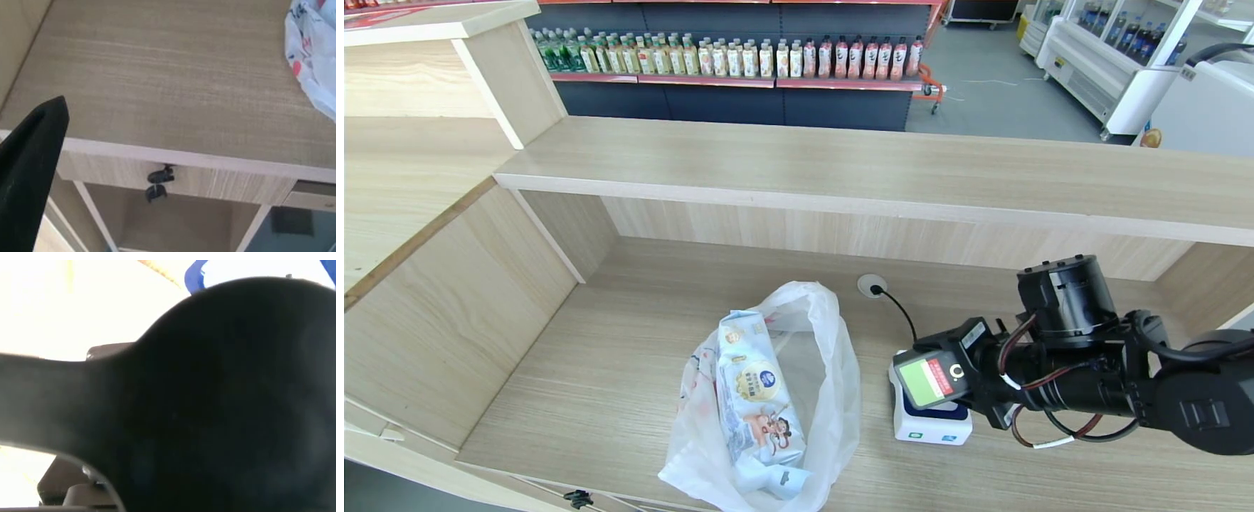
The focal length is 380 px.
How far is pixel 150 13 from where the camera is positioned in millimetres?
469

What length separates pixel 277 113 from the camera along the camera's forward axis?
1.289ft

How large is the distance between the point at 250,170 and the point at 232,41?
6.23 inches

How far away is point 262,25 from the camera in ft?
1.513

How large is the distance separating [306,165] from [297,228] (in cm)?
76.5

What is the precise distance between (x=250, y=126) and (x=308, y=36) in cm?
12.6

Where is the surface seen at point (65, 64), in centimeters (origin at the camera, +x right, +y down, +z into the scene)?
(-11.1, -6.6, 42.5)

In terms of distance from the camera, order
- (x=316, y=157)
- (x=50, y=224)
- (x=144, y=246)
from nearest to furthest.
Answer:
(x=316, y=157), (x=50, y=224), (x=144, y=246)

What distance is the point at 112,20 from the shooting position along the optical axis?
1.516 ft

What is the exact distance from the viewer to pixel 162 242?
2.897 feet

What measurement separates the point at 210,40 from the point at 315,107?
141 millimetres

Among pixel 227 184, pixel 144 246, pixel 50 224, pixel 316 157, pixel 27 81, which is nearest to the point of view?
pixel 316 157

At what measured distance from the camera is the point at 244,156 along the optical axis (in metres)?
0.367

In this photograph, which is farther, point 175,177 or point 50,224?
point 50,224

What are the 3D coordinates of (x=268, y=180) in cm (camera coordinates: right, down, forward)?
(11.5, 6.3, 42.8)

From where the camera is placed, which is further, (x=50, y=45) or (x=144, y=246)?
(x=144, y=246)

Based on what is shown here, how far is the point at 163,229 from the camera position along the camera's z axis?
899 millimetres

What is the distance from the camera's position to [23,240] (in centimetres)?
9.8

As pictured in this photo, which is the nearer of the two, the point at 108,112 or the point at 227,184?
the point at 108,112

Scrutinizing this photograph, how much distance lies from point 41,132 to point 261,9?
42.3 centimetres

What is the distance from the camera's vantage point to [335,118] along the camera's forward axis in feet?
1.260

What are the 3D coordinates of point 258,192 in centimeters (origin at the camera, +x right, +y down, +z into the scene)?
(11.2, 8.2, 46.1)

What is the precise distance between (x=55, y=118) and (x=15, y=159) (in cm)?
2.2
